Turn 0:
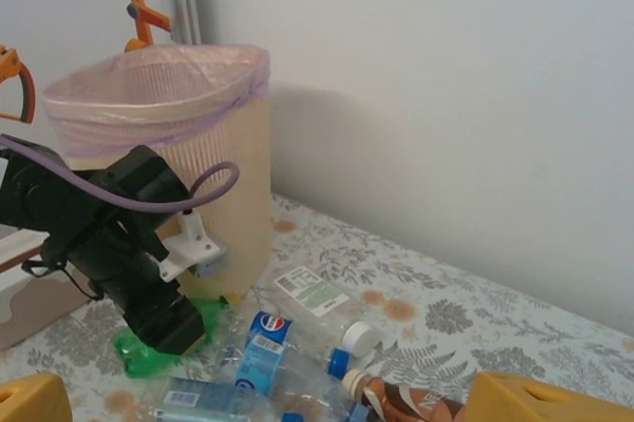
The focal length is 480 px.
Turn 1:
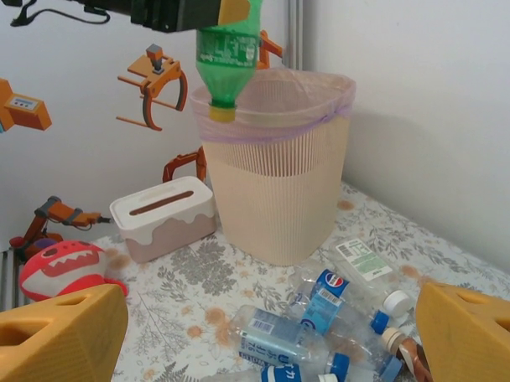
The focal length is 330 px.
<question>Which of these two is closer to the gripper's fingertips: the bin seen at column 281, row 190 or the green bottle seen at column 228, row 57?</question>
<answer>The green bottle</answer>
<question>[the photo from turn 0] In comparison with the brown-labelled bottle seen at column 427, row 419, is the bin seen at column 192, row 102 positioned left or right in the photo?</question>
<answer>Left</answer>
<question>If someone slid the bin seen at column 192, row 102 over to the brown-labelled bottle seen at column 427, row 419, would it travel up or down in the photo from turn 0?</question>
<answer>Down</answer>
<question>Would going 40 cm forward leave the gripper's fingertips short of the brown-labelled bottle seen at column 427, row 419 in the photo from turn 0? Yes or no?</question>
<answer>No</answer>
